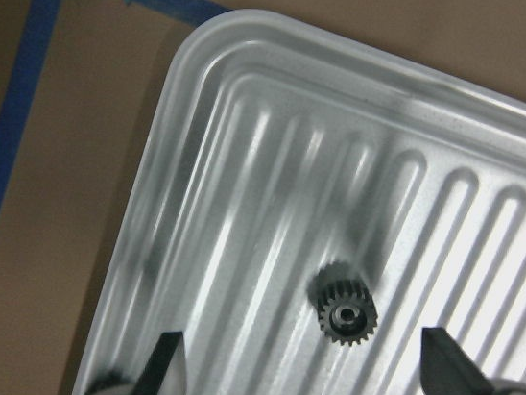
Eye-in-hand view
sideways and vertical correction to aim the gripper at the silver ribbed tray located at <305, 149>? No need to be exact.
0 cm to the right / 7 cm up.
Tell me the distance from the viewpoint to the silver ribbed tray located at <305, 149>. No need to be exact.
Roughly 16 cm.
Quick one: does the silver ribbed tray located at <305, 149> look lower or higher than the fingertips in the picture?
Higher.
